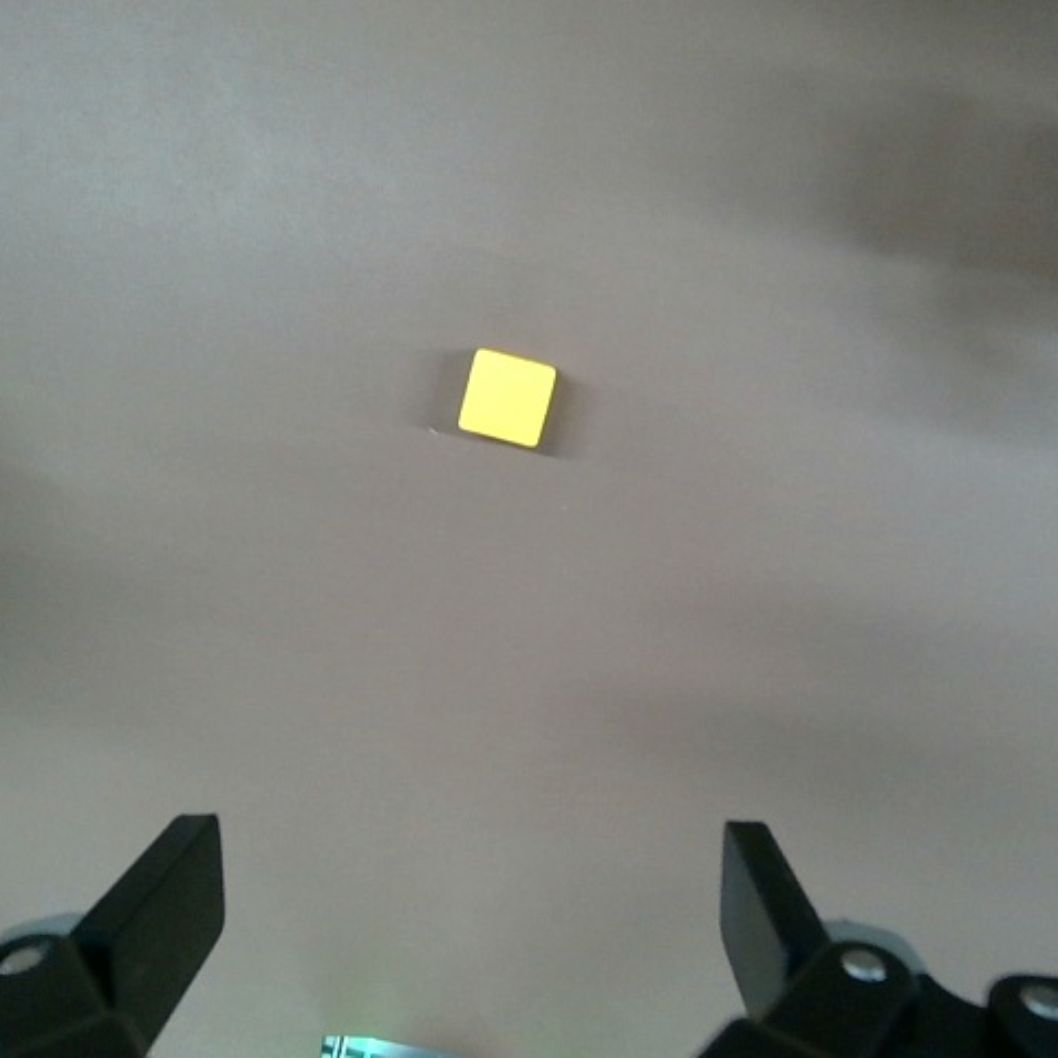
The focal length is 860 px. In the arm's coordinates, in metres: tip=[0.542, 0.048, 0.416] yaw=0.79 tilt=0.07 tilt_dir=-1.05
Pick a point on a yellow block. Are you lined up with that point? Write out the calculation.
Yellow block: pixel (510, 386)
Where the gripper would land: (527, 503)
Error right in the image ≈ -0.008 m
Error up in the image ≈ 0.079 m
Image right, in the arm's axes = (cos(yaw), sin(yaw)) = (cos(0.79), sin(0.79)) = (0.704, 0.710)
Image up, in the arm's axes = (-sin(yaw), cos(yaw)) = (-0.710, 0.704)
Move = error right × image right + error up × image up = -0.008 × (0.704, 0.710) + 0.079 × (-0.710, 0.704) = (-0.062, 0.050) m
Target = tip + move = (0.542, 0.048) + (-0.062, 0.050) = (0.480, 0.098) m
Distance to move = √((-0.062)² + 0.050²) = 0.080 m
Lined up (within 0.02 m)? 0.080 ≥ 0.02, so no
